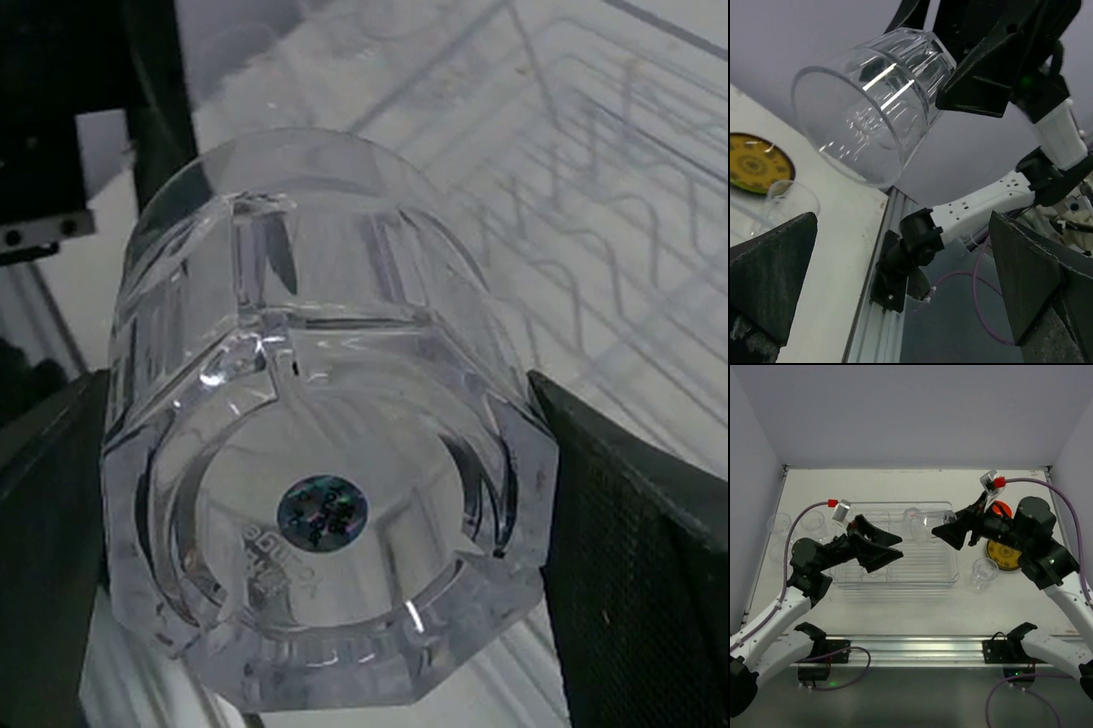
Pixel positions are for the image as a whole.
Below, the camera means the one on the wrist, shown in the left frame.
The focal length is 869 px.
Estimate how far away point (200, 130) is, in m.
0.800
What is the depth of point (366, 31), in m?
0.775
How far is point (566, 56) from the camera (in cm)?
65.9
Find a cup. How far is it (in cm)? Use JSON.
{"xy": [318, 423], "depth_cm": 11.2}
